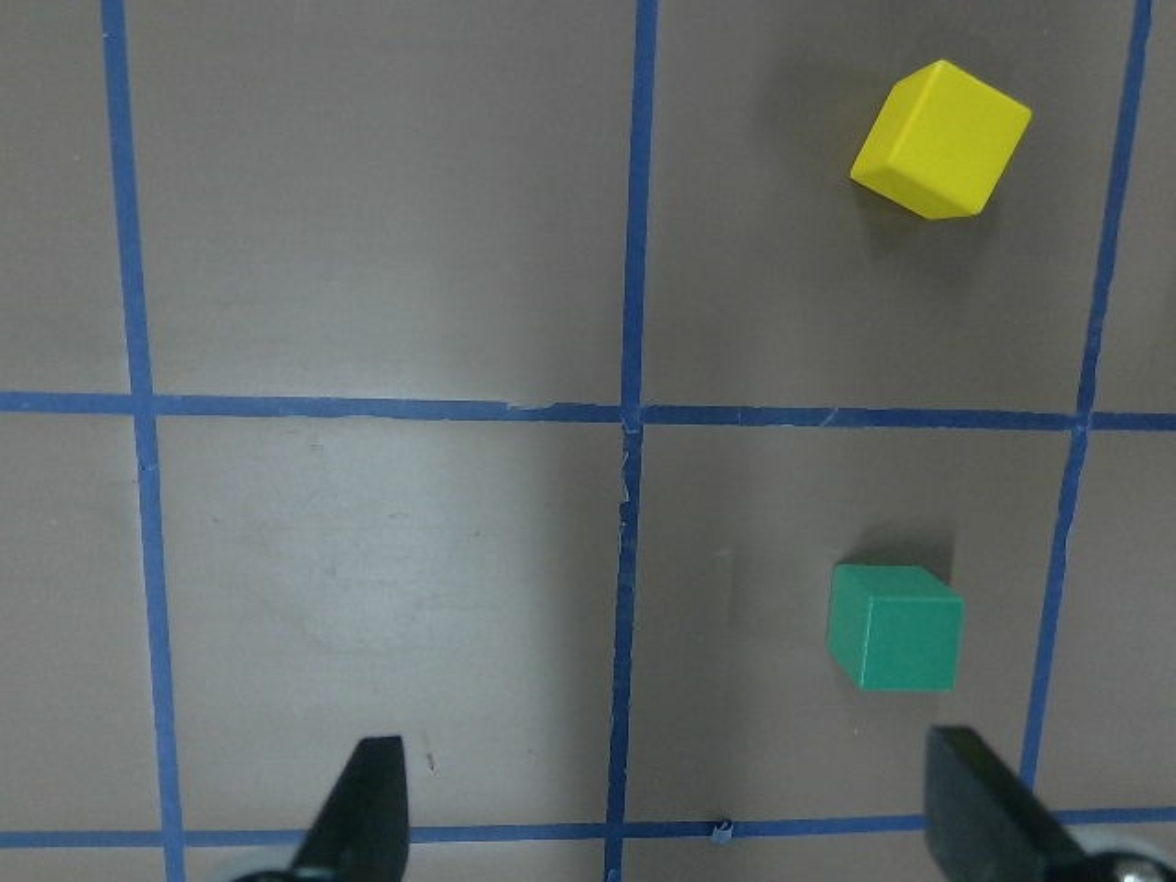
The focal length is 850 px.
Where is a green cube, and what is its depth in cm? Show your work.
Location: (895, 620)
Edge pixels: (829, 626), (962, 630)
Size in the image = √((962 - 829)² + (630 - 626)²) = 133 px
True size ≈ 6.7 cm
Distance from the camera = focal length · true size / size in the image = 850 · 6.7 / 133 = 42.8 cm
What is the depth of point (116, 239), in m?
0.399
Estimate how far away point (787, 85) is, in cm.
40.9
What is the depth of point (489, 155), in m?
0.405
